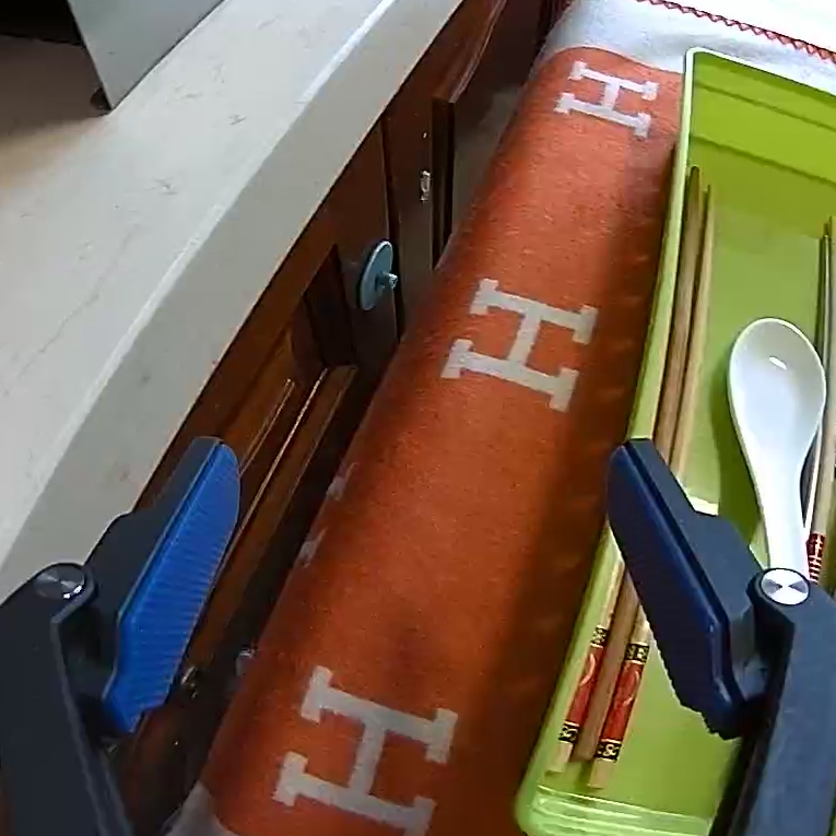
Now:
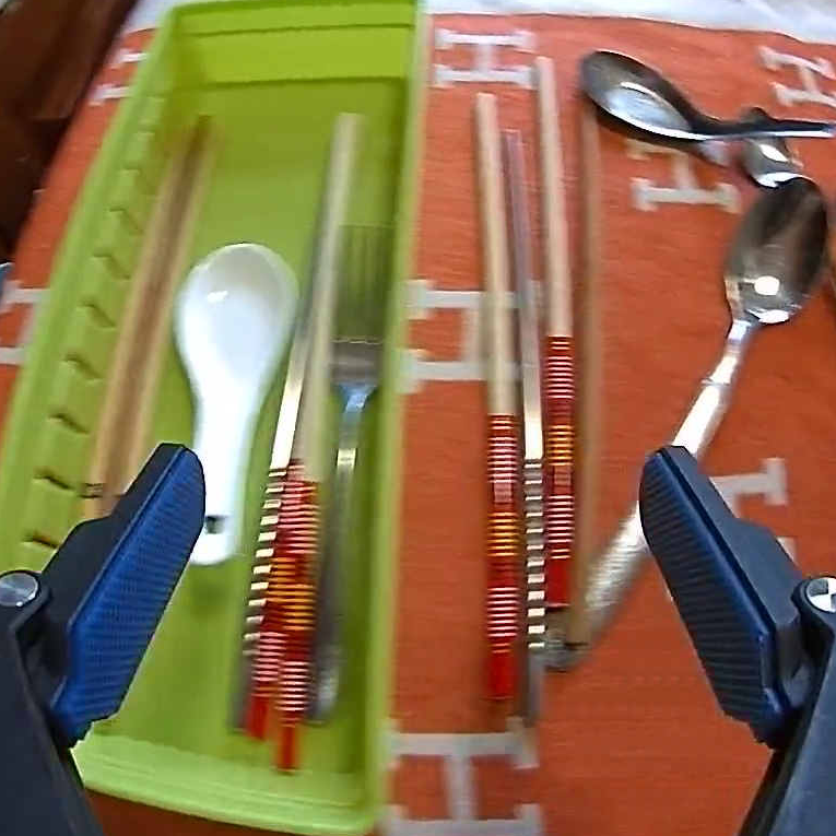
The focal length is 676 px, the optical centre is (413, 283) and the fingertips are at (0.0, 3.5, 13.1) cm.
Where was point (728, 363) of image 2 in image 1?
out of view
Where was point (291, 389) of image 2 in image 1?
[812, 469]
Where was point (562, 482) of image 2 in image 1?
out of view
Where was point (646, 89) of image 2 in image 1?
out of view
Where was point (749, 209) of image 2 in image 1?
out of view
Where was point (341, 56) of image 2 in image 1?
[815, 153]
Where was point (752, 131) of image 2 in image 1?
out of view
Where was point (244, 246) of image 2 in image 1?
[781, 323]
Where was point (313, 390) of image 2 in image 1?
[826, 473]
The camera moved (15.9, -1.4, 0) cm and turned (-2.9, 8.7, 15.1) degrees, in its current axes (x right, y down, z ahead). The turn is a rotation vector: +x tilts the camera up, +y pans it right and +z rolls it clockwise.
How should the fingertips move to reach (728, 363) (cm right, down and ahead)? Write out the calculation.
In image 1: out of view, so can't triangulate
Depth by eye ~ 22.1 cm
Right of the camera ~ 11.2 cm
Down from the camera ~ 2.8 cm
Offset = (right, down, depth) - fingertips = (11.2, 2.8, 22.1) - (0.0, 3.5, 13.1) = (11.2, -0.7, 9.0) cm
Between the fingers? no
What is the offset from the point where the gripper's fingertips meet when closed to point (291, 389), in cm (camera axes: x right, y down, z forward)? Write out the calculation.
In image 1: (812, 469)
Lens distortion: too large to triangulate
Depth by eye ~ 21.7 cm
Right of the camera = (x - centre x) * depth / focal length = (291 - 413) * 21.7 / 676 = -3.9 cm
Down from the camera = (y - centre y) * depth / focal length = (389 - 283) * 21.7 / 676 = 3.4 cm
Offset = (right, down, depth) - fingertips = (-3.9, 3.4, 21.7) - (0.0, 3.5, 13.1) = (-3.9, -0.1, 8.6) cm
Between the fingers? no
